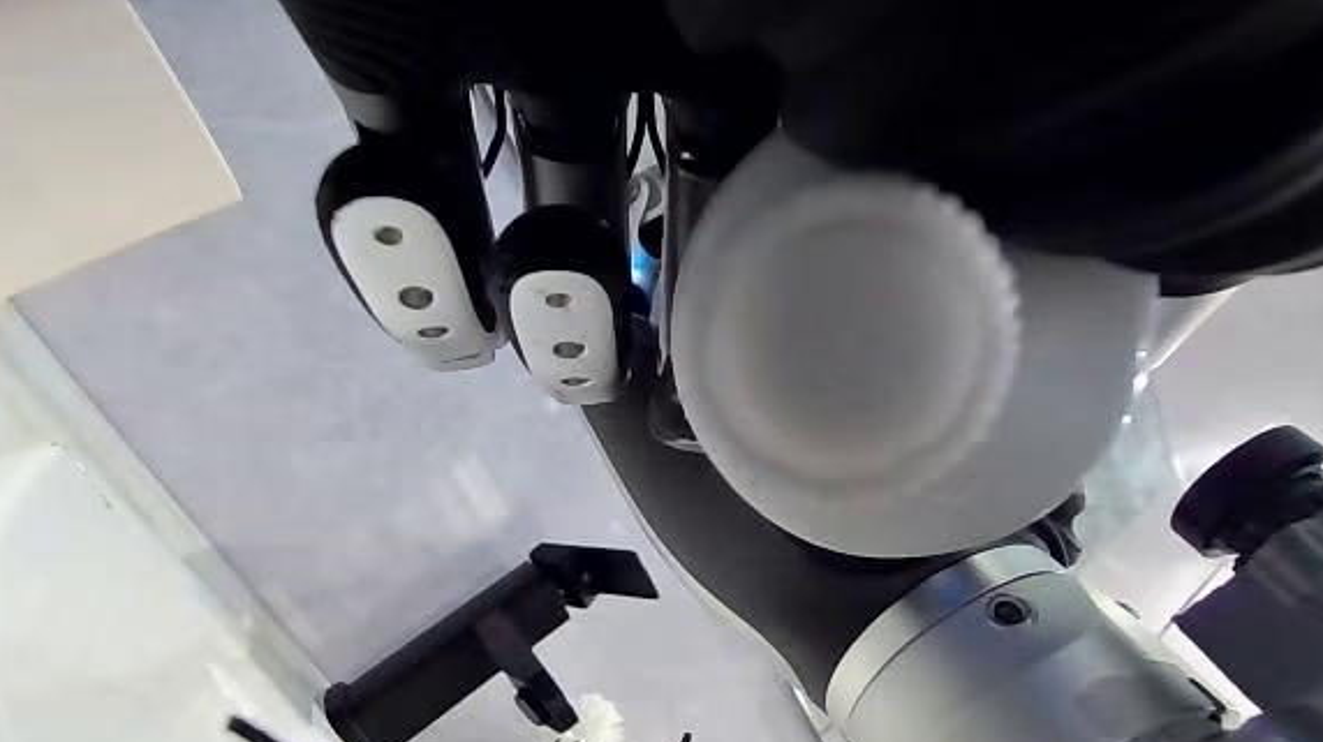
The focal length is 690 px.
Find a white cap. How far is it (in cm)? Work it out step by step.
Position in the image: (868, 345)
Edges: (676, 285), (1098, 457)
Size in the image = √((1098 − 676)² + (457 − 285)²) = 456 px
True size ≈ 4.6 cm
Distance = focal length × true size / size in the image = 690 × 4.6 / 456 = 7.0 cm
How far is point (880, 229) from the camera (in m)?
0.061
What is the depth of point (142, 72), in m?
0.188
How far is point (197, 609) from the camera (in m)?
0.325
